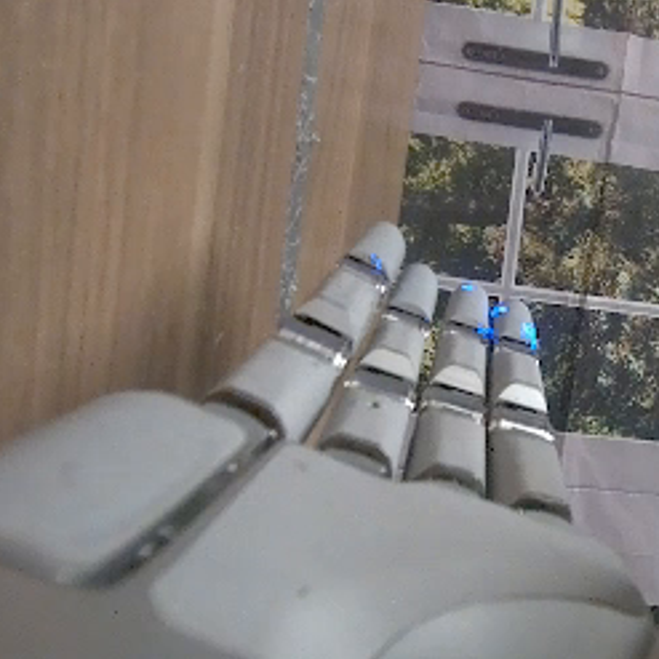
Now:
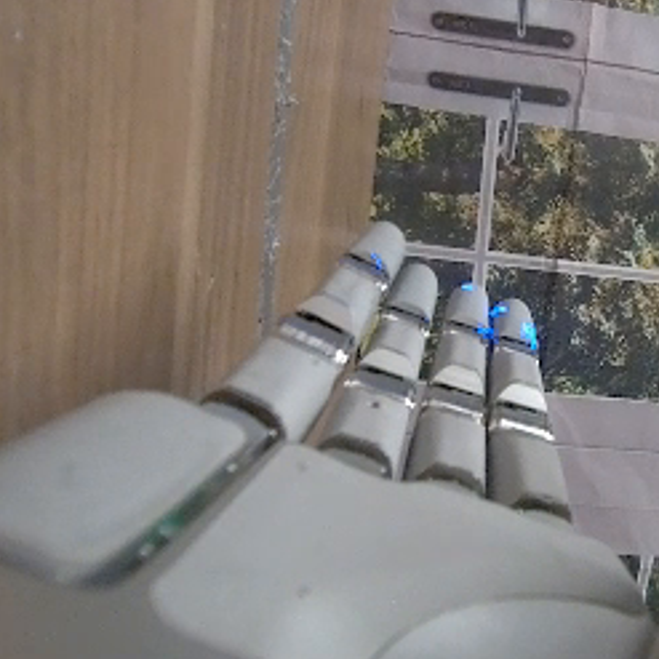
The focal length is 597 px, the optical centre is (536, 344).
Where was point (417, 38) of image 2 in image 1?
[446, 68]
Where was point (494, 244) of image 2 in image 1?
[521, 278]
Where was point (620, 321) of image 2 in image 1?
[650, 360]
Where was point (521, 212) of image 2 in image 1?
[550, 245]
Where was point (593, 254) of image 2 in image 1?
[623, 291]
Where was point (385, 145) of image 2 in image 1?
[412, 176]
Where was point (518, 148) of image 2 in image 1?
[548, 180]
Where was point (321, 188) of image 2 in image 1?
[344, 224]
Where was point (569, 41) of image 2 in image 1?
[603, 72]
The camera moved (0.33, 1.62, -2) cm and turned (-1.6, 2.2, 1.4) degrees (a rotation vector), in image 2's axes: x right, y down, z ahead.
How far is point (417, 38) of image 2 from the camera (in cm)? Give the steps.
Same point in image 1: (446, 68)
Lens distortion: small, but non-square pixels can throw off triangulation
Depth by eye ≈ 52.0 cm
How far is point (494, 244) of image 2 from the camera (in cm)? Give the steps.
Same point in image 1: (521, 278)
Lens distortion: small, but non-square pixels can throw off triangulation
Depth by eye ≈ 55.5 cm
